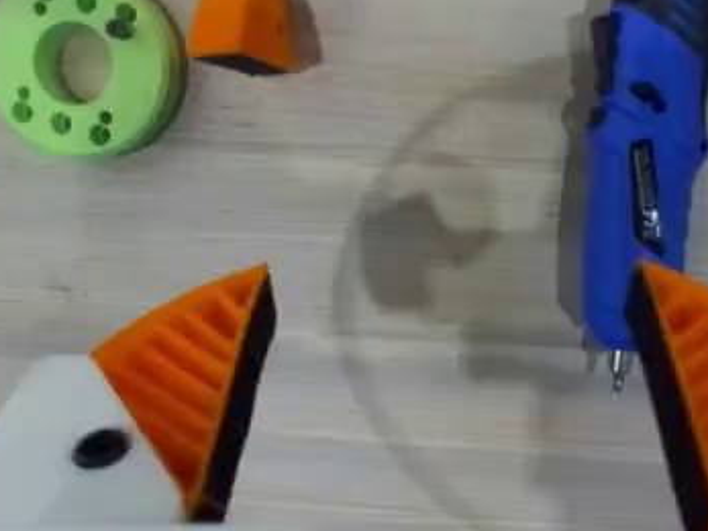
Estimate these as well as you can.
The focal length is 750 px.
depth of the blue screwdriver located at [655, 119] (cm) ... 30.6
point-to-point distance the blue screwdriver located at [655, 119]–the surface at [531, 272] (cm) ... 9.8
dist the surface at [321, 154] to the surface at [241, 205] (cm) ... 4.8
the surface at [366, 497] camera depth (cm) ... 39.9
